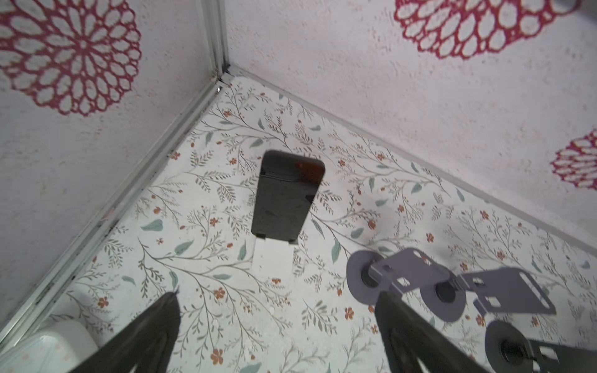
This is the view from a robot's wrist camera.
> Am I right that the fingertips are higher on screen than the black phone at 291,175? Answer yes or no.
no
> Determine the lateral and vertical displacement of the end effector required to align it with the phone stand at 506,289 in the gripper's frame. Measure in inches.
right: 11.8 in and down: 6.2 in
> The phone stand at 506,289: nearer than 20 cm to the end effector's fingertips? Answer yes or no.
no
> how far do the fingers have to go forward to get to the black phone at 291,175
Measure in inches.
5.9 in
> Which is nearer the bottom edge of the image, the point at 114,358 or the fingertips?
the point at 114,358
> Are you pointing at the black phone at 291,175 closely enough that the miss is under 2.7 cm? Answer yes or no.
yes
